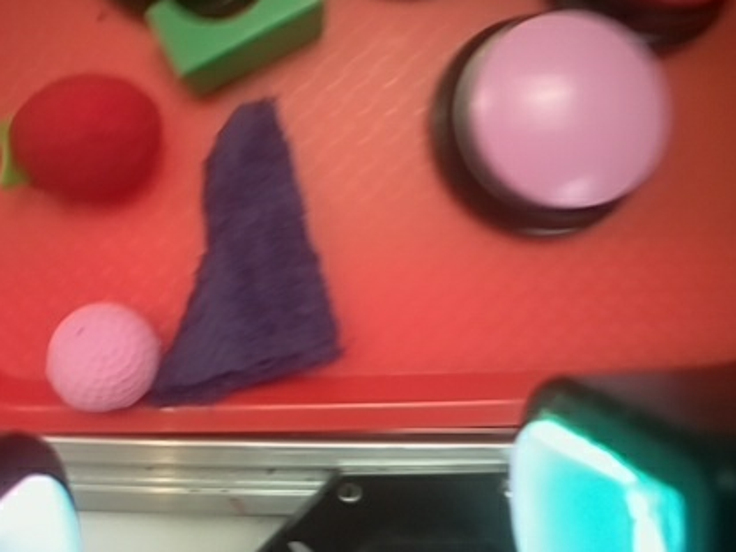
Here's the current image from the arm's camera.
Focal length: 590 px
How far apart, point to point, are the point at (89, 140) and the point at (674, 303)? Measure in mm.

approximately 236 mm

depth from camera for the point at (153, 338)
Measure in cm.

approximately 21.3 cm

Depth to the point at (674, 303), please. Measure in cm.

approximately 24.7 cm

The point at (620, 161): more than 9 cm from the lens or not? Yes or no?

yes

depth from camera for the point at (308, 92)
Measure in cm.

approximately 23.4 cm

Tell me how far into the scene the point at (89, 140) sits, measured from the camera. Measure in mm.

approximately 193 mm

